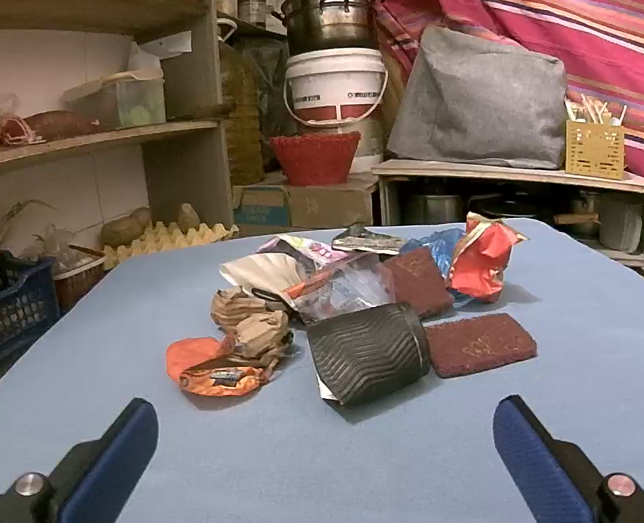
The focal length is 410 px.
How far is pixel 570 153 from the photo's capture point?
82.2 centimetres

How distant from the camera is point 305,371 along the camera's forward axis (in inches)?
12.05

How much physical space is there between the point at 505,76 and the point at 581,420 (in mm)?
911

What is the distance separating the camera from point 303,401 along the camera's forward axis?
272mm

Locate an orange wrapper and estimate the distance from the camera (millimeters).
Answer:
(216, 368), 292 millimeters

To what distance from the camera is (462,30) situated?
1.071 meters

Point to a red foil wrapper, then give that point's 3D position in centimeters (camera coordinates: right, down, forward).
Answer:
[485,258], at (15.5, -0.4, 36.6)

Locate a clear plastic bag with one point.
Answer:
[346, 288]

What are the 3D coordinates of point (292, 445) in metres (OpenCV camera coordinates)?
(-0.018, 0.111, 0.230)

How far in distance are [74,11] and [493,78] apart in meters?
0.966

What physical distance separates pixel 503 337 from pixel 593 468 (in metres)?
0.245

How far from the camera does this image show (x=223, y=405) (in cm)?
27.2

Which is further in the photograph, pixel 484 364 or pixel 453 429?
pixel 484 364

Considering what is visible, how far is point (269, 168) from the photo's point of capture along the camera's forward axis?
127.8cm

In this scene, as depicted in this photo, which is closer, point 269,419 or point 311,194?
point 269,419

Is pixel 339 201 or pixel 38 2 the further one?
pixel 339 201

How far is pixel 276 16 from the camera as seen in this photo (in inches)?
47.19

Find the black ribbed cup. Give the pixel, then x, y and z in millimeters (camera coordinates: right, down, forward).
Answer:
(367,361), at (29, 63, 250)

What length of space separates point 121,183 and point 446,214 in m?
0.851

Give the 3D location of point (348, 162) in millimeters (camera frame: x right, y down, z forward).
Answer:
(67, -246, 997)

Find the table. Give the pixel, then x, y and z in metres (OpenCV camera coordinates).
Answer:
[389,508], at (0.034, 0.125, 0.179)

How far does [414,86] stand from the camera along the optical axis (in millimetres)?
1055
